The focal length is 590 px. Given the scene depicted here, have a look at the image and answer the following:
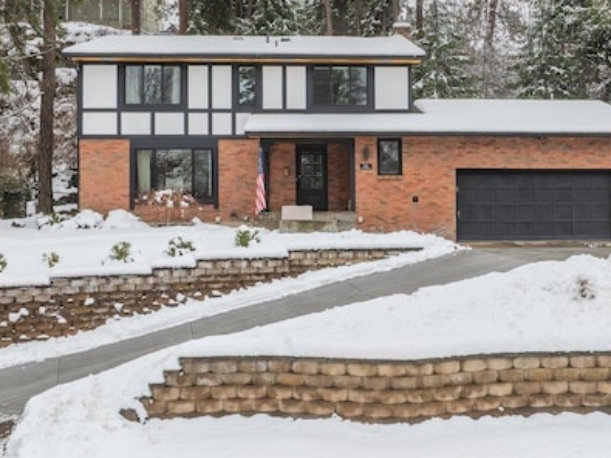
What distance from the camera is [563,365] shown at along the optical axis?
5.95m

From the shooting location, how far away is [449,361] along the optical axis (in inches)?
235

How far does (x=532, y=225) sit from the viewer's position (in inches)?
586

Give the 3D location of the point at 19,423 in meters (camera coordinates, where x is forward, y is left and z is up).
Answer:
(6.41, 2.87, -1.95)

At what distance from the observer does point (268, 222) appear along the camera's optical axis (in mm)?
15365

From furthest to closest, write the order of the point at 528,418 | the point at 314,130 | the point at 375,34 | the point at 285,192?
1. the point at 375,34
2. the point at 285,192
3. the point at 314,130
4. the point at 528,418

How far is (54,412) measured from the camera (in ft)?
20.9

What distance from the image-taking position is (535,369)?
5.97 m

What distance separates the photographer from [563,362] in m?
5.94

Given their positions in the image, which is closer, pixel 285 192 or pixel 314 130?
pixel 314 130

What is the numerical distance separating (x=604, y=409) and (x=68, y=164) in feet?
72.1

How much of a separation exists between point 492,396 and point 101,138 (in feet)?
44.5

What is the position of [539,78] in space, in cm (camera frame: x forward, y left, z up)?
(2260, -938, 605)

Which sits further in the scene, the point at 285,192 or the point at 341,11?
the point at 341,11

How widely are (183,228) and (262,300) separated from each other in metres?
5.64

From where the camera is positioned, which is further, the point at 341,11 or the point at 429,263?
the point at 341,11

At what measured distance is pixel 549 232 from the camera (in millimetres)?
14823

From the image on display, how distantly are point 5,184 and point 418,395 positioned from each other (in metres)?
17.0

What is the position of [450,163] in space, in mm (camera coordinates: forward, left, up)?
(14767, -3734, 1687)

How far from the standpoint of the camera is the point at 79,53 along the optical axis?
1595cm

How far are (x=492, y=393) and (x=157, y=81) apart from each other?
44.4ft

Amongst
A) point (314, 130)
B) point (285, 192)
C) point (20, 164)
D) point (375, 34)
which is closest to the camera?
point (314, 130)

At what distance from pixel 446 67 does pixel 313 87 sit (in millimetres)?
8954
